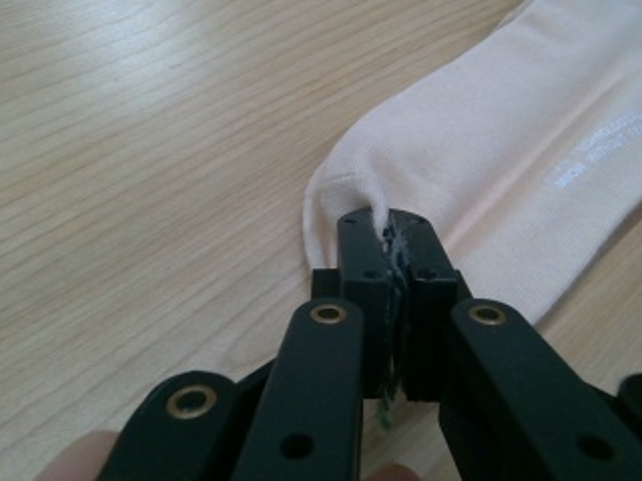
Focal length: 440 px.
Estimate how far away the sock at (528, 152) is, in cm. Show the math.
Real size ≈ 7.2 cm
Opposite edges: (452, 64), (604, 239)
Apparent size = √((604 − 452)² + (239 − 64)²) = 232 px
Distance from the camera = focal length × real size / apparent size = 440 × 7.2 / 232 = 13.7 cm
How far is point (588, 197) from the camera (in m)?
0.119
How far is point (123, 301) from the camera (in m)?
0.108
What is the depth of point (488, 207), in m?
0.117
